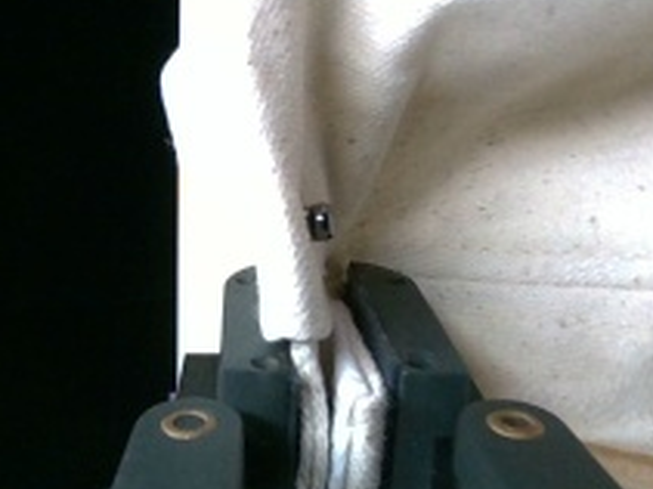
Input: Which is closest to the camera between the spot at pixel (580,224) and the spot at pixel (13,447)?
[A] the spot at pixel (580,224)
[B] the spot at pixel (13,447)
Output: [A]
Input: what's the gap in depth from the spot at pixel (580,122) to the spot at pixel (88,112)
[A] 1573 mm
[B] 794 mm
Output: [B]
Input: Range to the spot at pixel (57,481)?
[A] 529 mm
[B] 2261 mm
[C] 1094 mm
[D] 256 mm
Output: [C]
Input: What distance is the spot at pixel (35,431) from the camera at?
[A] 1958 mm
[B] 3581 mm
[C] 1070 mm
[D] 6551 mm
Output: [C]
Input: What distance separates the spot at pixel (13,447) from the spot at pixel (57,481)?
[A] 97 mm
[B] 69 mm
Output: [A]
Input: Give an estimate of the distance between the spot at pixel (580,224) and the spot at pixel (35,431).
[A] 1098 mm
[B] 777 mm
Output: [A]
